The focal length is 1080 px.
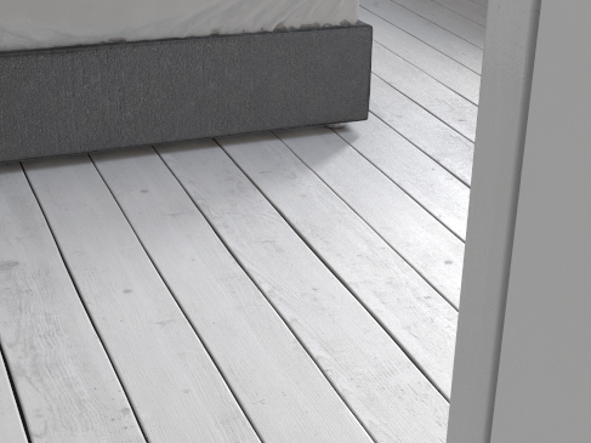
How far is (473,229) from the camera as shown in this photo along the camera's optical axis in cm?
59

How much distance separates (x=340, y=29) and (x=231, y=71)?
1.08 ft

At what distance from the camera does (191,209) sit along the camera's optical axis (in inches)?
104

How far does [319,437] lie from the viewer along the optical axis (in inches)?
71.6

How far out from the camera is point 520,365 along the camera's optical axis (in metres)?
0.55

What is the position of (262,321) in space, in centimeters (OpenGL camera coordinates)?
(-6, -20, -216)

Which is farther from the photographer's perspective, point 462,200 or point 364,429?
point 462,200

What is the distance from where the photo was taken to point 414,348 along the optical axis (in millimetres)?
2067

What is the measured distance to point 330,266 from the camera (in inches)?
93.1

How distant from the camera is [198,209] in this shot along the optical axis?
2644mm

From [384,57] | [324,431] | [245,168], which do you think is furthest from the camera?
[384,57]

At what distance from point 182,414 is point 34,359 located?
33cm

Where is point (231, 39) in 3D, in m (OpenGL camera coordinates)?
(-0.17, 0.48, -2.85)

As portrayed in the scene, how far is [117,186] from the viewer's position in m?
2.74

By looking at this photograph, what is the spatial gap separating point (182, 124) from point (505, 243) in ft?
7.82

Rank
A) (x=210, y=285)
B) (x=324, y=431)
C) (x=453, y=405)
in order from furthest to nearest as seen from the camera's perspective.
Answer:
(x=210, y=285) > (x=324, y=431) > (x=453, y=405)

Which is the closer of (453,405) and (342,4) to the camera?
(453,405)

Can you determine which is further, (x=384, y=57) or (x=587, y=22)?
(x=384, y=57)

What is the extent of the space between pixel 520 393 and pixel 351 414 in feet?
4.41

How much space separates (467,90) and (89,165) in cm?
130

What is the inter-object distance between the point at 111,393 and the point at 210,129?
115 centimetres

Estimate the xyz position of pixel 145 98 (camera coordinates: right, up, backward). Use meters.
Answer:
(-0.39, 0.32, -2.83)

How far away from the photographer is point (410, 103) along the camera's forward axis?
336cm
